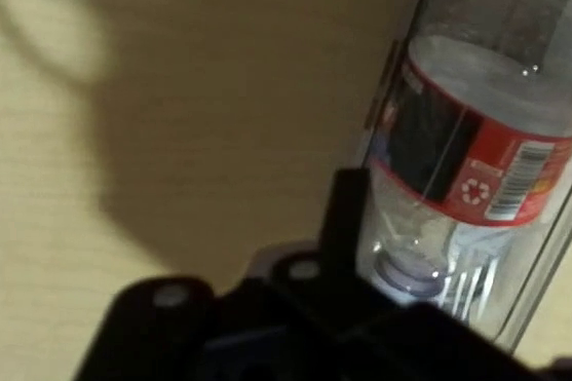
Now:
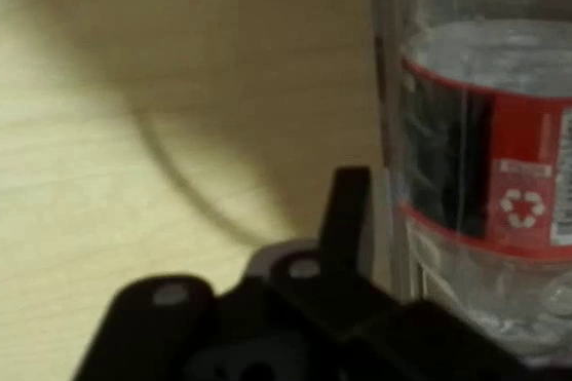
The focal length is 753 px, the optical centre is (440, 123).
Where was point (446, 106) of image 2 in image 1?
[445, 113]
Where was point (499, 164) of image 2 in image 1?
[470, 162]
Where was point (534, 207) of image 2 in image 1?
[482, 193]
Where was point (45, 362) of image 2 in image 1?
out of view
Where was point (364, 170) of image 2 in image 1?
on the gripper
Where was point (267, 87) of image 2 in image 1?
[242, 25]
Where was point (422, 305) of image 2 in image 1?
on the gripper
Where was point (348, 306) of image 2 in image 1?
on the gripper
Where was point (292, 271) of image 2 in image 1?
on the gripper
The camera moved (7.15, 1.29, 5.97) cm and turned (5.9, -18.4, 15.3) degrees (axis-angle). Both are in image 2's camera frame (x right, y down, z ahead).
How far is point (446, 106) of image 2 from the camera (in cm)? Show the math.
In image 1: (445, 113)
Lens distortion: small
Without the rotation = (445, 113) rotated by (-5.9, 18.4, -15.3) degrees = (701, 157)
Parallax in x = 701 - 446 = 255 px
Pixels from centre = 701 - 440 = 261 px
Depth = (focal length · move right - pixels from centre · move ahead) / parallax = (753 · 7.15 - 261 · 5.97) / 255 = (5383.95 - 1558.17) / 255 = 3825.78 / 255 = 15.0 cm
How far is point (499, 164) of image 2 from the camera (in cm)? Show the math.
In image 1: (470, 162)
Lens distortion: small
Without the rotation = (470, 162) rotated by (-5.9, 18.4, -15.3) degrees = (744, 201)
Parallax in x = 744 - 499 = 245 px
Pixels from centre = 744 - 440 = 304 px
Depth = (focal length · move right - pixels from centre · move ahead) / parallax = (753 · 7.15 - 304 · 5.97) / 245 = (5383.95 - 1814.88) / 245 = 3569.07 / 245 = 14.6 cm
